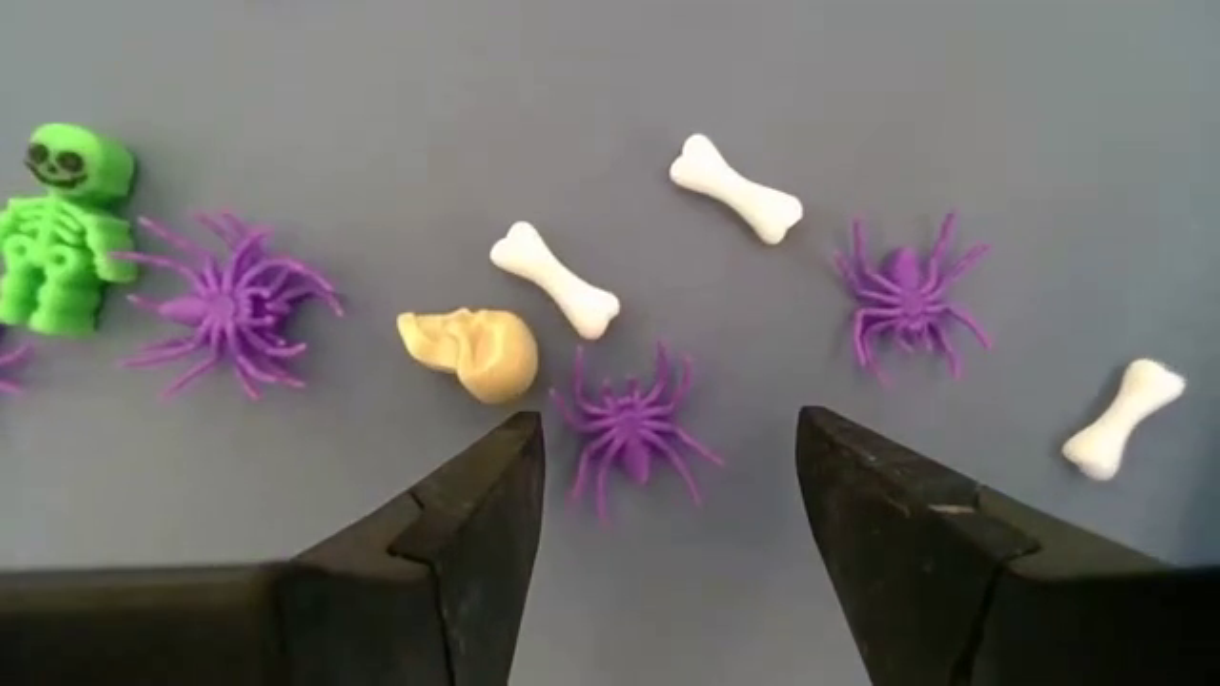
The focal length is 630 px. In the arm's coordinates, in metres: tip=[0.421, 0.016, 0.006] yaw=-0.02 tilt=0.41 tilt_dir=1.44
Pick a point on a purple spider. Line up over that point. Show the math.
Purple spider: pixel (633, 427)
Where the gripper would land: (668, 442)
Gap right in the image ≈ -0.006 m
Gap up in the image ≈ 0.003 m
Image right, in the arm's axes = (cos(yaw), sin(yaw)) = (cos(-0.02), sin(-0.02)) = (1.000, -0.020)
Image up, in the arm's axes = (-sin(yaw), cos(yaw)) = (0.020, 1.000)
Move = gap right * image right + gap up * image up = -0.006 * (1.000, -0.020) + 0.003 * (0.020, 1.000) = (-0.006, 0.003) m
Target = tip + move = (0.421, 0.016) + (-0.006, 0.003) = (0.415, 0.019) m
Length of the move = sqrt((-0.006)^2 + 0.003^2) = 0.007 m
Already lined up (within 0.02 m)? 0.007 < 0.02, so yes
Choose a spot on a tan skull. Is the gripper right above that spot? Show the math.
Tan skull: pixel (469, 357)
Where the gripper would land: (668, 442)
Gap right in the image ≈ -0.034 m
Gap up in the image ≈ 0.015 m
Image right, in the arm's axes = (cos(yaw), sin(yaw)) = (cos(-0.02), sin(-0.02)) = (1.000, -0.020)
Image up, in the arm's axes = (-sin(yaw), cos(yaw)) = (0.020, 1.000)
Move = gap right * image right + gap up * image up = -0.034 * (1.000, -0.020) + 0.015 * (0.020, 1.000) = (-0.034, 0.016) m
Target = tip + move = (0.421, 0.016) + (-0.034, 0.016) = (0.387, 0.032) m
Length of the move = sqrt((-0.034)^2 + 0.016^2) = 0.038 m
Lined up (within 0.02 m)? 0.038 >= 0.02, so no
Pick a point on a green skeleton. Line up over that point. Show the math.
Green skeleton: pixel (61, 225)
Where the gripper would land: (668, 442)
Gap right in the image ≈ -0.100 m
Gap up in the image ≈ 0.037 m
Image right, in the arm's axes = (cos(yaw), sin(yaw)) = (cos(-0.02), sin(-0.02)) = (1.000, -0.020)
Image up, in the arm's axes = (-sin(yaw), cos(yaw)) = (0.020, 1.000)
Move = gap right * image right + gap up * image up = -0.100 * (1.000, -0.020) + 0.037 * (0.020, 1.000) = (-0.099, 0.039) m
Target = tip + move = (0.421, 0.016) + (-0.099, 0.039) = (0.322, 0.055) m
Length of the move = sqrt((-0.099)^2 + 0.039^2) = 0.106 m
Already lined up (within 0.02 m)? 0.106 >= 0.02, so no
